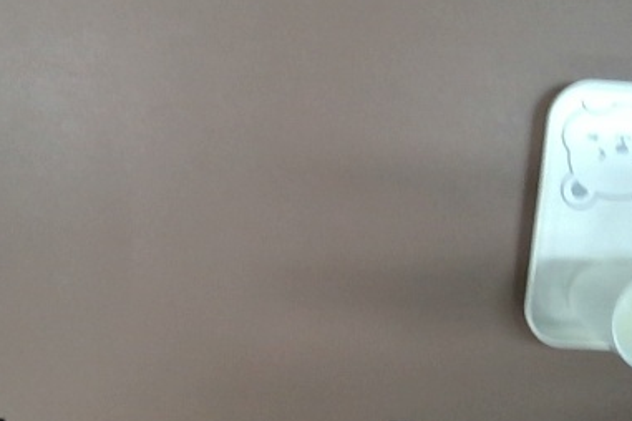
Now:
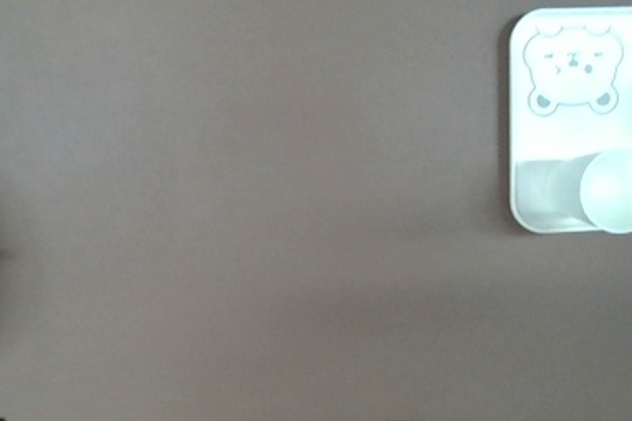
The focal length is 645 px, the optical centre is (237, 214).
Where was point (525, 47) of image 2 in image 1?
[565, 123]
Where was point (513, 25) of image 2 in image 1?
[555, 95]
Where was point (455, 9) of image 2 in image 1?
[486, 69]
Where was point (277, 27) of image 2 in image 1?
[269, 71]
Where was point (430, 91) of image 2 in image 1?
[445, 166]
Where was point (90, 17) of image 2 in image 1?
[45, 38]
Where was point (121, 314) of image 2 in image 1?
[55, 388]
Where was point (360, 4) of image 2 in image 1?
[372, 52]
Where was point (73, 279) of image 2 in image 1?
[2, 343]
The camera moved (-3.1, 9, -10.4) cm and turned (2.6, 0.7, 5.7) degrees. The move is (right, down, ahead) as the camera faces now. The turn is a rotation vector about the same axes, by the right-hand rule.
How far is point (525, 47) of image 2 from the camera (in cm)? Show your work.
In image 1: (565, 123)
Lens distortion: small
With the camera's turn undone = (565, 123) rotated by (-2.6, -0.7, -5.7) degrees = (544, 122)
Parallax in y = 122 - 47 = 75 px
Pixels from centre = 122 - 214 = -92 px
Depth = (focal length * move down - pixels from centre * move ahead) / parallax = (645 * 9 - (-92) * (-10.4)) / 75 = (5805 - 956.8) / 75 = 4848.2 / 75 = 64.6 cm
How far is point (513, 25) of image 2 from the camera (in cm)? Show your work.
In image 1: (555, 95)
Lens distortion: small
With the camera's turn undone = (555, 95) rotated by (-2.6, -0.7, -5.7) degrees = (531, 96)
Parallax in y = 96 - 25 = 71 px
Pixels from centre = 96 - 214 = -118 px
Depth = (focal length * move down - pixels from centre * move ahead) / parallax = (645 * 9 - (-118) * (-10.4)) / 71 = (5805 - 1227.2) / 71 = 4577.8 / 71 = 64.5 cm
